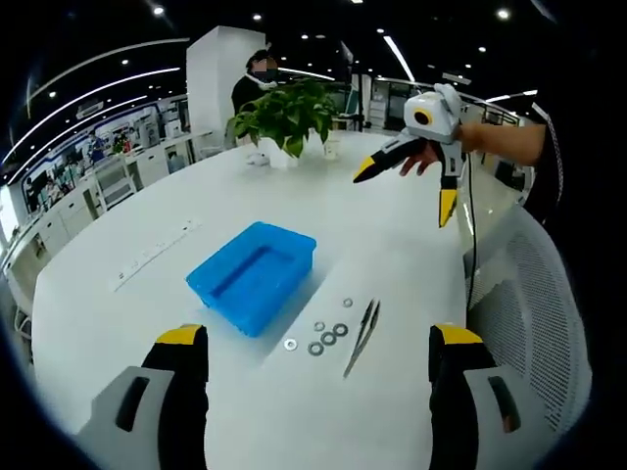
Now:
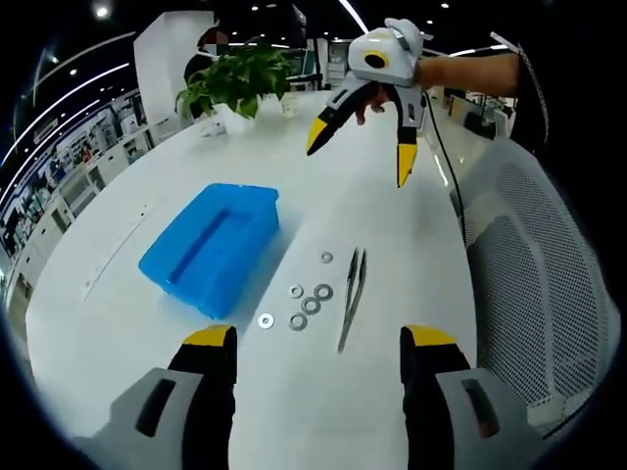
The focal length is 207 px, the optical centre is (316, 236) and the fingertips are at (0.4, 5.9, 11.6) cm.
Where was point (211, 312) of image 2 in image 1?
[247, 330]
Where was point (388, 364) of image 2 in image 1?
[381, 394]
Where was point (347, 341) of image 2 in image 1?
[351, 370]
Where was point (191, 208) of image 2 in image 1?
[238, 239]
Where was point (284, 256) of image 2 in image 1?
[313, 294]
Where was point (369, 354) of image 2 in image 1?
[368, 384]
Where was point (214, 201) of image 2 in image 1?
[258, 237]
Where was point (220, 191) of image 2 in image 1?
[265, 230]
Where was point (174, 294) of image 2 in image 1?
[215, 308]
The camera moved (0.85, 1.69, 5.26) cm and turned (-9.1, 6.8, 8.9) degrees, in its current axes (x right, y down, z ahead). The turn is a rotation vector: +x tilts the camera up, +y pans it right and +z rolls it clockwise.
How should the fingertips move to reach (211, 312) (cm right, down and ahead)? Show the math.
Match in image 1: (247, 330)
Lens distortion: too large to triangulate
Estimated depth: about 16.5 cm
Right of the camera: about -9.7 cm
Down from the camera: about 7.1 cm
Offset = (right, down, depth) - fingertips = (-9.7, 7.1, 16.5) - (0.4, 5.9, 11.6) = (-10.1, 1.2, 4.9) cm
Is that point where the fingertips would close? no
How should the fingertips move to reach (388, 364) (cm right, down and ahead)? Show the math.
Match in image 1: (381, 394)
Lens distortion: too large to triangulate
Estimated depth: about 15.2 cm
Right of the camera: about 6.5 cm
Down from the camera: about 11.5 cm
Offset = (right, down, depth) - fingertips = (6.5, 11.5, 15.2) - (0.4, 5.9, 11.6) = (6.1, 5.6, 3.6) cm
Is that point where the fingertips would close? no
